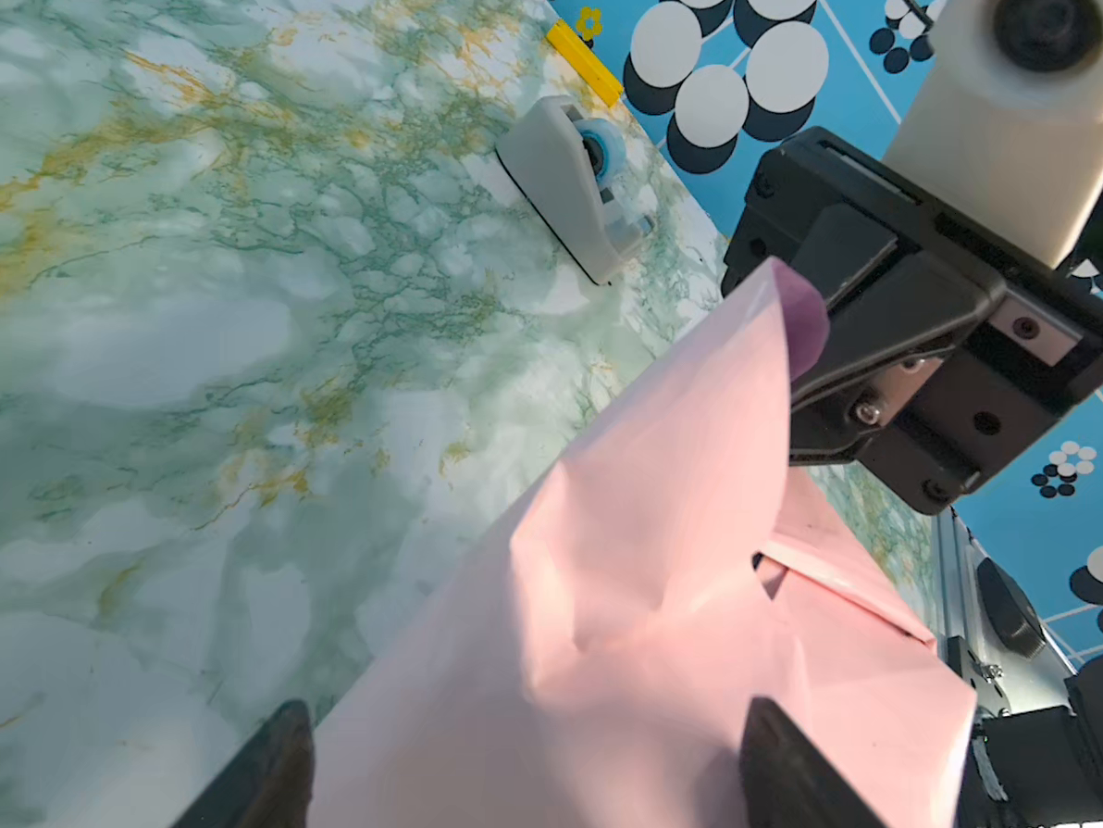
Any idea how wide the grey tape dispenser @ column 569, row 186 is in metres? Leave out the unit.
0.069
longest dimension the grey tape dispenser @ column 569, row 186
Answer in metres. Leave out the unit.
0.114
For this image, determine the depth of the grey tape dispenser @ column 569, row 186. Answer in metres. Leave out the unit.
0.414
